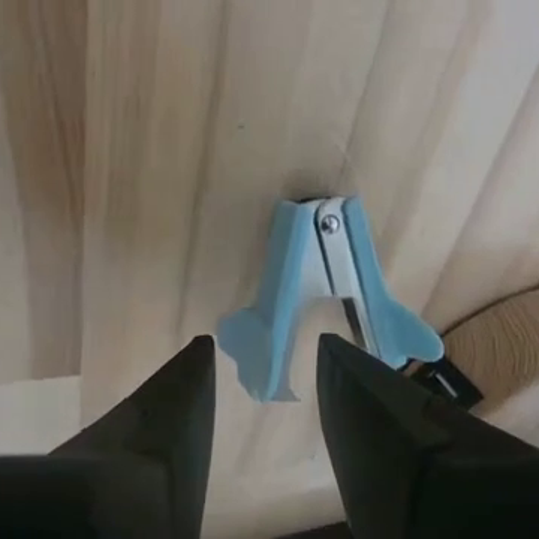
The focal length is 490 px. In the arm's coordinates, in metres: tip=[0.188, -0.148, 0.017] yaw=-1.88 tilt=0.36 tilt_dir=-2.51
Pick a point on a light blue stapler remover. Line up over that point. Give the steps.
Light blue stapler remover: pixel (321, 261)
Going straight down, the gripper lands at: (256, 327)
Gap right in the picture ≈ 0.017 m
Gap up in the picture ≈ 0.014 m
Picture right, in the arm's axes = (cos(yaw), sin(yaw)) = (cos(-1.88), sin(-1.88)) = (-0.304, -0.953)
Picture up, in the arm's axes = (-sin(yaw), cos(yaw)) = (0.953, -0.304)
Move = gap right × picture right + gap up × picture up = 0.017 × (-0.304, -0.953) + 0.014 × (0.953, -0.304) = (0.008, -0.020) m
New position = tip + move = (0.188, -0.148) + (0.008, -0.020) = (0.196, -0.168) m
Length of the move = √(0.008² + (-0.020)²) = 0.022 m
Lined up already (within 0.02 m)? 0.022 ≥ 0.02, so no
